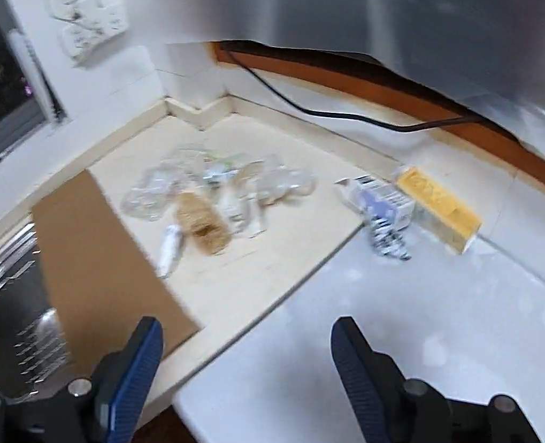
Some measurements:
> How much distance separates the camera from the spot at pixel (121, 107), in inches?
25.6 inches or so.
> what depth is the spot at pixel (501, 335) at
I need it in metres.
Maybe 0.276 metres.
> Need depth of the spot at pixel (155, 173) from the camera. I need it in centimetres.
I'd say 54.0 centimetres.
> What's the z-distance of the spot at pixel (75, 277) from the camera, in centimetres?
Estimated at 42.1 centimetres.
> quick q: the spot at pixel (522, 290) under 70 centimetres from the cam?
Yes
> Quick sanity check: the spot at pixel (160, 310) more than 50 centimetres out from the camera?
No
